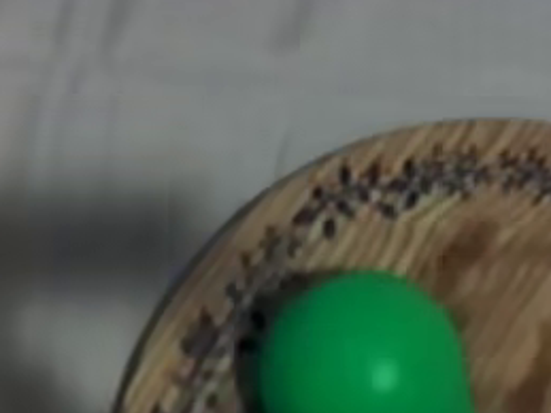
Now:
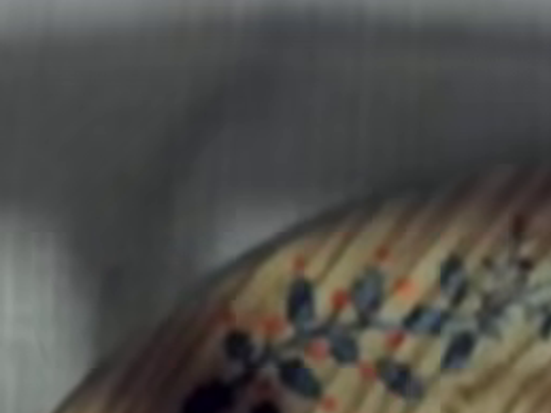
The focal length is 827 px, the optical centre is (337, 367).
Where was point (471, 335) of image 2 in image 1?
[416, 193]
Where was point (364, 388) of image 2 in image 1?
[372, 214]
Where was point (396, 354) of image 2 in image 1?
[385, 200]
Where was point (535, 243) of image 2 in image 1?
[444, 155]
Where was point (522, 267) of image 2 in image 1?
[439, 164]
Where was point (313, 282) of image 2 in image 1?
[351, 167]
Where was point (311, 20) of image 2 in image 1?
[335, 63]
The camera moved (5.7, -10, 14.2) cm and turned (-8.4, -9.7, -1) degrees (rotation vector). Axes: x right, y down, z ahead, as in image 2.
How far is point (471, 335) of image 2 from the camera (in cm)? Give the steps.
Same point in image 1: (416, 193)
Lens distortion: small
Without the rotation = (416, 193) rotated by (8.4, 9.7, 1) degrees = (573, 56)
Shift in y = 56 - 335 = -279 px
Pixels from centre = 56 - 367 = -311 px
Depth = (focal length * move down - pixels from centre * move ahead) / shift = (827 * (-10) - (-311) * 14.2) / (-279) = (-8270 - (-4416.2)) / (-279) = -3853.8 / (-279) = 13.8 cm
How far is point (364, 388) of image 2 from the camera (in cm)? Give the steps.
Same point in image 1: (372, 214)
Lens distortion: small
Without the rotation = (372, 214) rotated by (8.4, 9.7, 1) degrees = (523, 81)
Shift in y = 81 - 388 = -307 px
Pixels from centre = 81 - 367 = -286 px
Depth = (focal length * move down - pixels from centre * move ahead) / shift = (827 * (-10) - (-286) * 14.2) / (-307) = (-8270 - (-4061.2)) / (-307) = -4208.8 / (-307) = 13.7 cm
